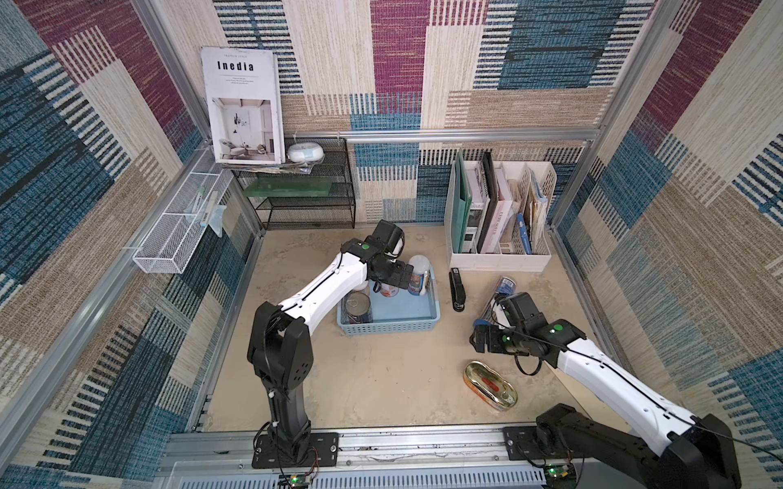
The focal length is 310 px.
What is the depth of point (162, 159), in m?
0.77
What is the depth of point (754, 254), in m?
0.57
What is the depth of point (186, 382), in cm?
83.2
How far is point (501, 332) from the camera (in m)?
0.73
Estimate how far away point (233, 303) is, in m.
1.07
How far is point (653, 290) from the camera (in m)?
0.80
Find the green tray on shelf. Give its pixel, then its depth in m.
(296, 186), 1.073 m
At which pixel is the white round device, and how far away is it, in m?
(310, 151), 0.883 m
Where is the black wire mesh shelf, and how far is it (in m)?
(335, 210), 1.214 m
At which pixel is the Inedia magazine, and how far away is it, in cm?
(245, 98), 78.1 cm
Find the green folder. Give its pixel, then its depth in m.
(461, 197), 0.864 m
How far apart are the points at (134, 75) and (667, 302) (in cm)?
134.6
